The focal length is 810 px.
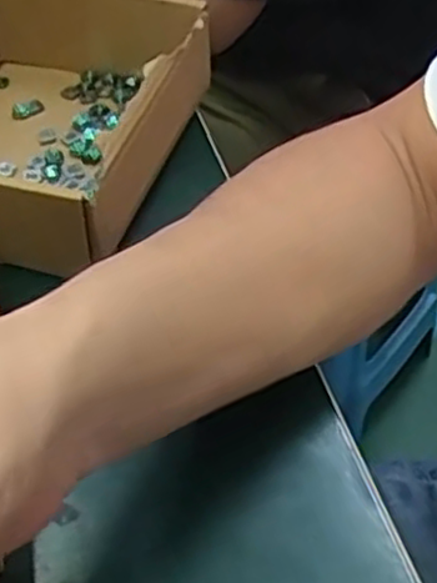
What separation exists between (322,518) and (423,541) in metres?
0.193

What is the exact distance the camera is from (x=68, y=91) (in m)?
0.472

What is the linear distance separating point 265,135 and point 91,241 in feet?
1.415

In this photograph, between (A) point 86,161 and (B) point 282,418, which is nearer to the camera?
(B) point 282,418

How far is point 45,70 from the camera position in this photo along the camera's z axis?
19.00 inches

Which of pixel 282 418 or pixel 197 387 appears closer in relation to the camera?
pixel 197 387

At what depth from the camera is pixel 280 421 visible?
12.88 inches

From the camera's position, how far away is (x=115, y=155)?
0.356 metres

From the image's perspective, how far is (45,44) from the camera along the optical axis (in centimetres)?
47.7

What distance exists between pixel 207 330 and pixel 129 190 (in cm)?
13.8

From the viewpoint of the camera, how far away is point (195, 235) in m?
0.275

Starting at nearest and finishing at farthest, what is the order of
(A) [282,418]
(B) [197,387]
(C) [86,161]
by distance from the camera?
(B) [197,387]
(A) [282,418]
(C) [86,161]

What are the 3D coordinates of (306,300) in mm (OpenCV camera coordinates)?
(32, 3, 296)

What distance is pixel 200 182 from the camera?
45.5 cm

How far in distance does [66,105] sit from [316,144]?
17.4 cm

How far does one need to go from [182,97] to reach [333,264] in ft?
0.524

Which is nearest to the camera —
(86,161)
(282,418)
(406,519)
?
(282,418)

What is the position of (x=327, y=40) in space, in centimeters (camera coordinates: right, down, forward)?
(7.9, -18.2, 60.5)

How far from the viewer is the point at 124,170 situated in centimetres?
36.7

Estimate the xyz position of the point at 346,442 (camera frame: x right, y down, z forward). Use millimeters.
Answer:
(50, 60, 322)

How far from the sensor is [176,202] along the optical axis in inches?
17.18

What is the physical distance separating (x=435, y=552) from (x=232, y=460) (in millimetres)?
199
